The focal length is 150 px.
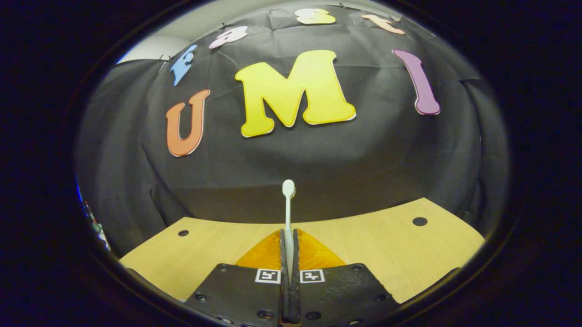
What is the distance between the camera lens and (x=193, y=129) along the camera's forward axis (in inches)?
17.79

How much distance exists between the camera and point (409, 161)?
35.4 cm

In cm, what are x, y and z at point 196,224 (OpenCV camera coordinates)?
(-42.1, 28.1, 48.6)

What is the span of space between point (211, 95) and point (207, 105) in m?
0.048

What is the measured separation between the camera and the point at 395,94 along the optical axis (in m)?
0.296

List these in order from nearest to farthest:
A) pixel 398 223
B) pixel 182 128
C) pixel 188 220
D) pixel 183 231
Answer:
pixel 398 223, pixel 183 231, pixel 182 128, pixel 188 220

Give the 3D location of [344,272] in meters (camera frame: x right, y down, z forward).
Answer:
(0.030, 0.069, 0.058)

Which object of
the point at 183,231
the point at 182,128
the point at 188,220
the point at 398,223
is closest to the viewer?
the point at 398,223

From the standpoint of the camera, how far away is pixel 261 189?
44.8 centimetres

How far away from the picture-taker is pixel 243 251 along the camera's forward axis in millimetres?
331

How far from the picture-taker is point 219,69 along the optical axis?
40.5 centimetres

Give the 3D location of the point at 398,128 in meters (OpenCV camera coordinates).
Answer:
(0.311, -0.128, 0.327)

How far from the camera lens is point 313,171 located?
41.0cm

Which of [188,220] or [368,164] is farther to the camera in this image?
[188,220]

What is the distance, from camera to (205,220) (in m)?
0.524

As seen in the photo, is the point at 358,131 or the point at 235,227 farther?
the point at 235,227

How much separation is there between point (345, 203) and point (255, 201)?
0.298 meters

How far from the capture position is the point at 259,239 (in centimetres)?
39.3

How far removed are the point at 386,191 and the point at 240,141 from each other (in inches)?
20.12

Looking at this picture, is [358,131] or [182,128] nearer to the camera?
[358,131]

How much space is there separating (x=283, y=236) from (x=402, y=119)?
1.471 feet

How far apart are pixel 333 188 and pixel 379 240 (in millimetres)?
228

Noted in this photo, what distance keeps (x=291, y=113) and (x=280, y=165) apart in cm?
17.4
